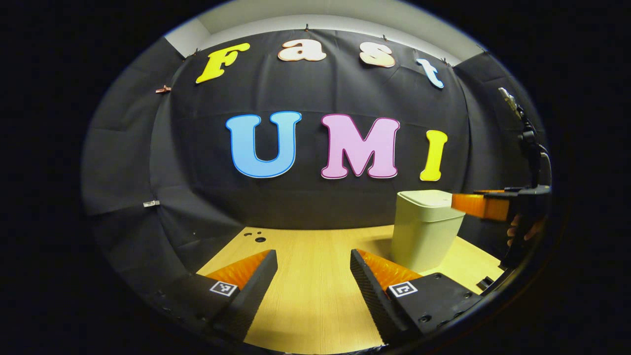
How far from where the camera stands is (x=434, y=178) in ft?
2.213

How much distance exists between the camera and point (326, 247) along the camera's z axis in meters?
0.636

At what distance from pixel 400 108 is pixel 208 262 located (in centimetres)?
112.7

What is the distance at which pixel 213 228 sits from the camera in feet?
2.312

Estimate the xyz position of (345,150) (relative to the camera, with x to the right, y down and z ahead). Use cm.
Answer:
(13.3, -15.7, 66.1)

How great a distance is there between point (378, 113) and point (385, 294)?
2.435 feet

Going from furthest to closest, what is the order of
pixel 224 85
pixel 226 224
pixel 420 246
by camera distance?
pixel 226 224, pixel 224 85, pixel 420 246

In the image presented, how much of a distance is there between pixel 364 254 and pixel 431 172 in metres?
0.792

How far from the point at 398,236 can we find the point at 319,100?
2.284 feet

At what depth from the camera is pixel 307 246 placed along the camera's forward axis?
0.646m

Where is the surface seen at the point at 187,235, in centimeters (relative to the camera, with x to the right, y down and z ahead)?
(-68.4, 32.2, 59.5)

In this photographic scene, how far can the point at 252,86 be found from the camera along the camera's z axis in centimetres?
56.3

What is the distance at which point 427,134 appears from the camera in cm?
61.7

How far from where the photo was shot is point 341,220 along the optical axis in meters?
0.768

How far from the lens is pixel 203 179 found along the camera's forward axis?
656 mm

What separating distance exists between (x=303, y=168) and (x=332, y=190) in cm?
17.3

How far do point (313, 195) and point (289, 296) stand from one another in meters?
0.495

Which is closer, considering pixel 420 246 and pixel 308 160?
pixel 420 246

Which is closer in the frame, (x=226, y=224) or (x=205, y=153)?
(x=205, y=153)

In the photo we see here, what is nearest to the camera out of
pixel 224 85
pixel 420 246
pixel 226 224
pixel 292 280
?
pixel 420 246

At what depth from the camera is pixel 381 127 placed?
0.628 m

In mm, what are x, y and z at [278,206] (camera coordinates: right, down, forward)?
(-175, 130, 739)

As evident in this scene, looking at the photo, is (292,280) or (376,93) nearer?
(292,280)
